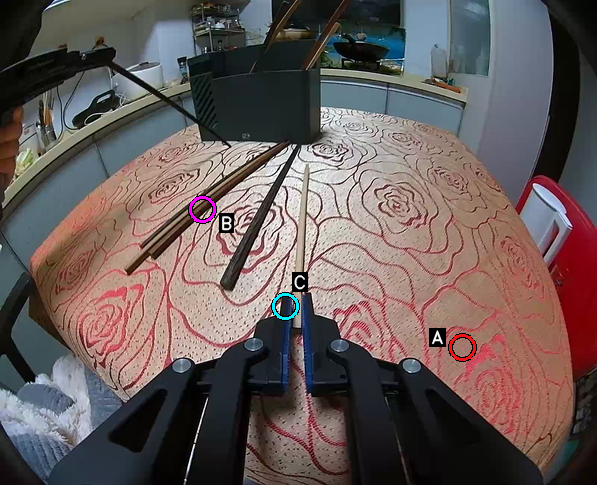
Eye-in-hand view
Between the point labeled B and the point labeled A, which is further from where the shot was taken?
The point labeled B.
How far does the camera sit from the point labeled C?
11.1 cm.
